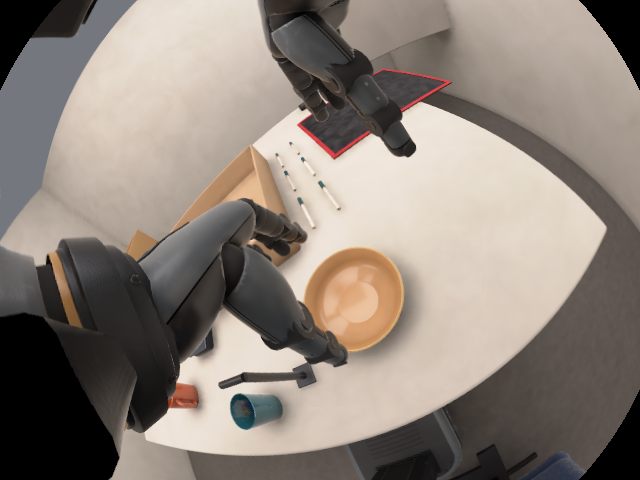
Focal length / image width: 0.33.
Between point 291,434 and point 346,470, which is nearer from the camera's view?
point 291,434

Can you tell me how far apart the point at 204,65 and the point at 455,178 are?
2197 millimetres

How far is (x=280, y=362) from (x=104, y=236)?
319.3cm

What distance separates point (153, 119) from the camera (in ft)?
4.613

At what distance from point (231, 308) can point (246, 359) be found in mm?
462

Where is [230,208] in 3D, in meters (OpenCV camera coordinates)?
(-0.047, -0.017, 0.104)

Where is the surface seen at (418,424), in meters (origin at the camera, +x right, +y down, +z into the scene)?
(0.355, 0.665, 0.503)

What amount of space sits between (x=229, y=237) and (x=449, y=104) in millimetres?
2226

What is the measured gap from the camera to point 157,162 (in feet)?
5.636

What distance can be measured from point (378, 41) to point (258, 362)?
1.595 meters

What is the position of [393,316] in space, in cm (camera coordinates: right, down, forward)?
(11.4, 11.9, 30.3)

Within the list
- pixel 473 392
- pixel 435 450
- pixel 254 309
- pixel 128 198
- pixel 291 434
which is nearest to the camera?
pixel 254 309

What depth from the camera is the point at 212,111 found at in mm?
1640

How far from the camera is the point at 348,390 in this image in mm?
299

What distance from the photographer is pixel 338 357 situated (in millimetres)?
127

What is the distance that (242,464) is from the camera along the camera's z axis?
2.859 feet

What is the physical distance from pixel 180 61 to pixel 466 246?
94.24 inches

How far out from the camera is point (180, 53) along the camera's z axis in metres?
1.091

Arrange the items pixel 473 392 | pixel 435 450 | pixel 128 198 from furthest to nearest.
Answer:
1. pixel 128 198
2. pixel 473 392
3. pixel 435 450

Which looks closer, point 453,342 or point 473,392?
point 453,342

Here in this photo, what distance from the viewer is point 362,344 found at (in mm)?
299

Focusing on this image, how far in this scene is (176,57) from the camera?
3.611 feet
